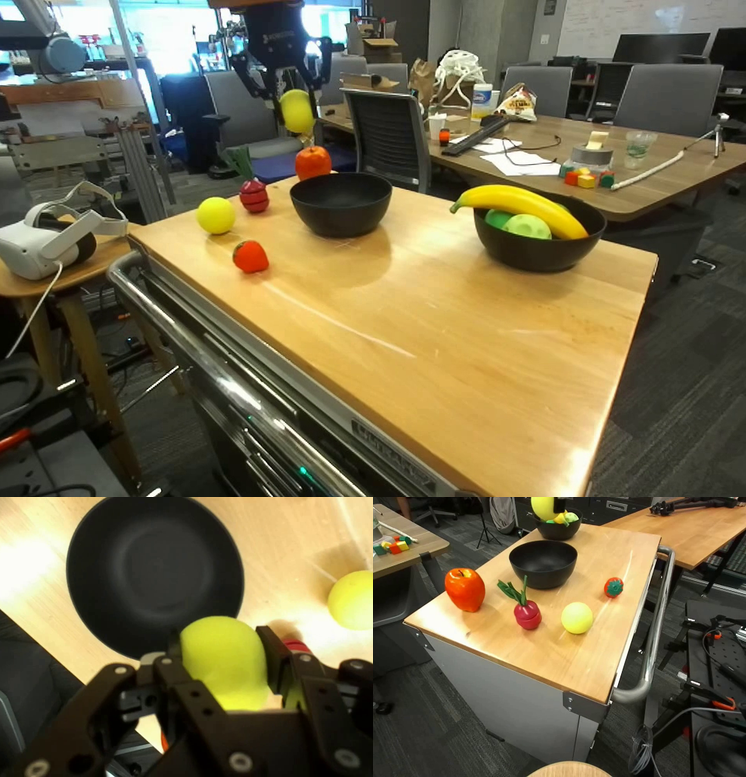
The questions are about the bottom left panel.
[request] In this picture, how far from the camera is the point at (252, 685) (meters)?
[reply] 0.141
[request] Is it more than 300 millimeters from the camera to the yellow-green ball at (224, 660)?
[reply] no
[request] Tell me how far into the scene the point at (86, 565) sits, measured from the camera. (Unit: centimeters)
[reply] 29.4
